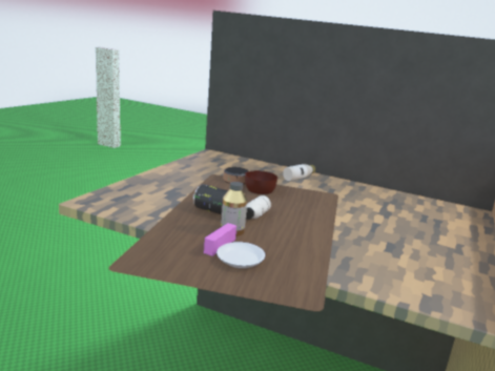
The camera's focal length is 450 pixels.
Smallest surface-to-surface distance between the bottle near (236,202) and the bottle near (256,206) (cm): 4
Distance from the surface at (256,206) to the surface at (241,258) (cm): 22
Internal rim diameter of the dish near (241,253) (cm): 10
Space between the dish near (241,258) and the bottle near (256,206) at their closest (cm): 14
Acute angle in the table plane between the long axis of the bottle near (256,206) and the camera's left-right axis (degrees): 62
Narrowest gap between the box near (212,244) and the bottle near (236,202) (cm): 1
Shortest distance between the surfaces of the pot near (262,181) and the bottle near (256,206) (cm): 11
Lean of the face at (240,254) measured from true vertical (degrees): 89
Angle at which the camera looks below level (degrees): 19
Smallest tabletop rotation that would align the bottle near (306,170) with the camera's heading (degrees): 47
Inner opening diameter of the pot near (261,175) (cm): 10
